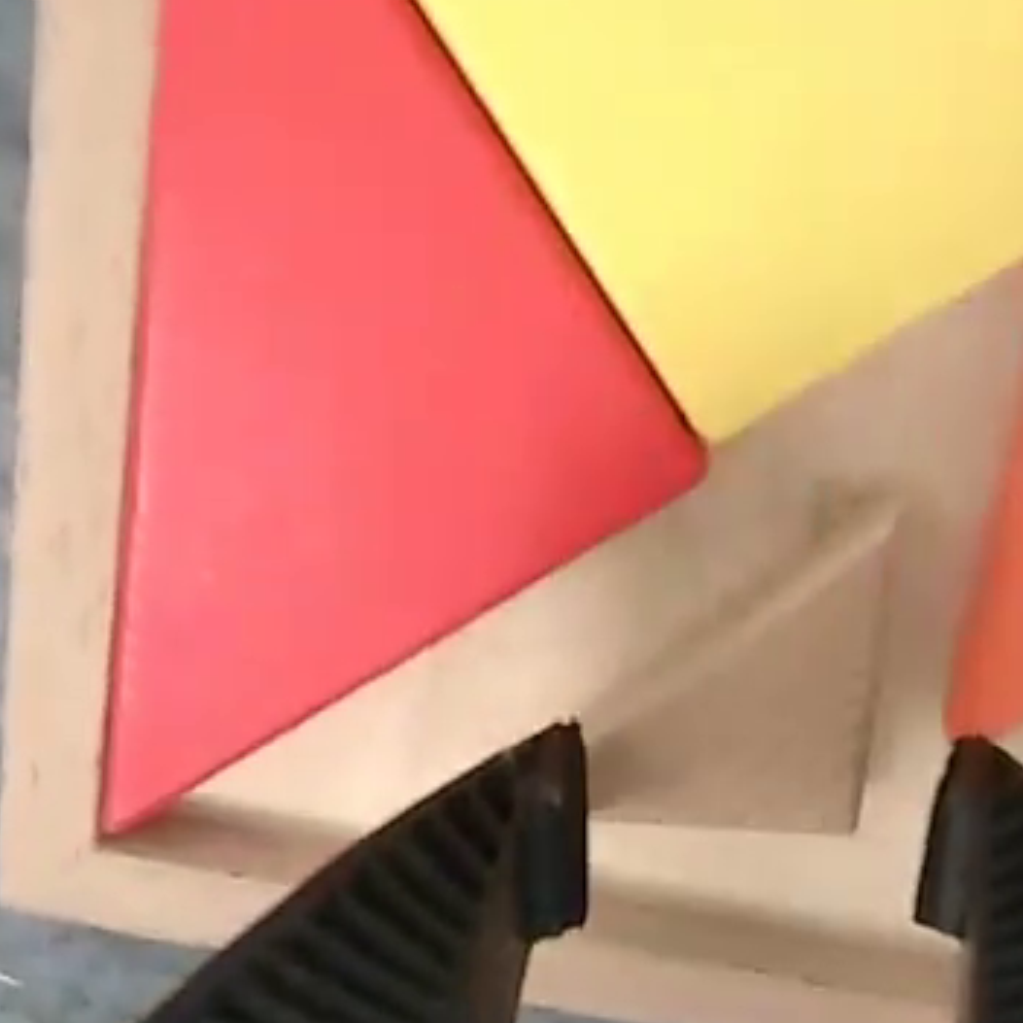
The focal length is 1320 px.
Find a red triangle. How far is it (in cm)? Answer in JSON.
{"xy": [339, 357], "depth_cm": 11.2}
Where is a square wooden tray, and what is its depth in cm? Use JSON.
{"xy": [71, 386], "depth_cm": 11.5}
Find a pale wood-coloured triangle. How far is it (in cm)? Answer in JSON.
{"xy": [765, 709], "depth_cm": 12.5}
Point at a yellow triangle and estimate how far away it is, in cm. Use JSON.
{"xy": [837, 94], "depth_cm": 10.4}
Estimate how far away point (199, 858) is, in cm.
13.6
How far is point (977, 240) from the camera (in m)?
0.109
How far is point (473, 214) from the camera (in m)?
0.108
